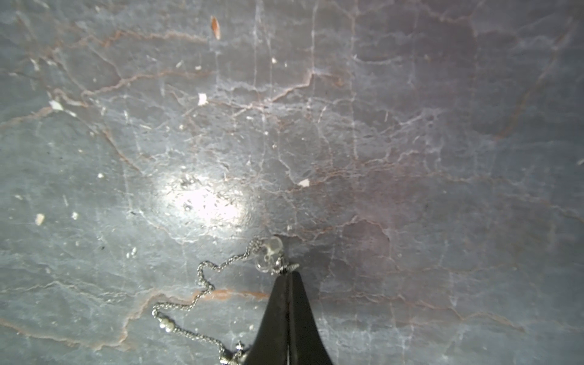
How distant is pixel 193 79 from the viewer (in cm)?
8.2

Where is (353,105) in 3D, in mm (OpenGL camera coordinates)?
(26, 26, -81)

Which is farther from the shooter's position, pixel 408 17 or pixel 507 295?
pixel 507 295

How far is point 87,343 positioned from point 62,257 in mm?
52

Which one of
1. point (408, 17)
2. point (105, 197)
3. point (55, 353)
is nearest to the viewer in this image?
point (408, 17)

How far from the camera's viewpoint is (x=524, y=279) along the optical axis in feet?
0.307

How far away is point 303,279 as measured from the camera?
3.93 inches

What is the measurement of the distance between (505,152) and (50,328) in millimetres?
242

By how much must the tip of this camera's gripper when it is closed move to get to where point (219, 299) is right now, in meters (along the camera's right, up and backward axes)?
(-0.035, -0.008, -0.010)

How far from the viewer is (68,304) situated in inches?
4.39

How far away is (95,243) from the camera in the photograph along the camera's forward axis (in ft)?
0.334

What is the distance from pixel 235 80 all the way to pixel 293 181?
4.5cm

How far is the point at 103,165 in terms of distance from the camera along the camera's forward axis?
0.092 meters

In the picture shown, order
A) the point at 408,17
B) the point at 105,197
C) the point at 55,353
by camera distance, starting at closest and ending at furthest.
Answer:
1. the point at 408,17
2. the point at 105,197
3. the point at 55,353

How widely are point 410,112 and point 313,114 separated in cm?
3.8

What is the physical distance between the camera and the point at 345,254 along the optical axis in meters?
0.095

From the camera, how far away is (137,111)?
0.086 m

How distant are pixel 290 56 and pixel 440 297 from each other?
0.123 meters

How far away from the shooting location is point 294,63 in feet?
0.257

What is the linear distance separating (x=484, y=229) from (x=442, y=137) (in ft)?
0.146

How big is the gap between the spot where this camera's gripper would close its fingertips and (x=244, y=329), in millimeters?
37

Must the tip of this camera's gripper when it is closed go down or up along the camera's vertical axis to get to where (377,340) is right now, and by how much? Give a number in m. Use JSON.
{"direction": "down", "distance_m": 0.028}

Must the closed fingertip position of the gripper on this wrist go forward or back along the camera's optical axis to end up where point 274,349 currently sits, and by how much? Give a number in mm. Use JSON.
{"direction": "back", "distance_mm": 37}

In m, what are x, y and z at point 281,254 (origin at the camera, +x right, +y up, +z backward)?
(-0.003, -0.035, -0.097)

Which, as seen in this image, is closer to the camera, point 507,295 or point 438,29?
point 438,29

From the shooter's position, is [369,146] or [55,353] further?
[55,353]

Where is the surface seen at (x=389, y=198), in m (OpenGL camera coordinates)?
(0.044, -0.009, -0.088)
